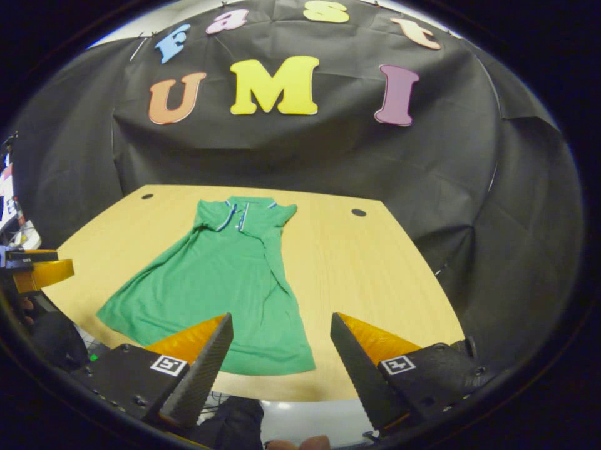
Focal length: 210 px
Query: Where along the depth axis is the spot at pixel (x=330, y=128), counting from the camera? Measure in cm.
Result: 66.8cm
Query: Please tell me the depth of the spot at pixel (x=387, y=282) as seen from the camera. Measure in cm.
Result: 41.2cm
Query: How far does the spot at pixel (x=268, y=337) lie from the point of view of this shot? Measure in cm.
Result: 27.3cm
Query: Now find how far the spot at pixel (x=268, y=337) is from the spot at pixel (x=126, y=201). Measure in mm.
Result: 836mm
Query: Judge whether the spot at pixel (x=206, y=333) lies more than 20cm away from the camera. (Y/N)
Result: N
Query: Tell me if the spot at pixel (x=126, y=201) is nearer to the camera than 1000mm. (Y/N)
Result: Y
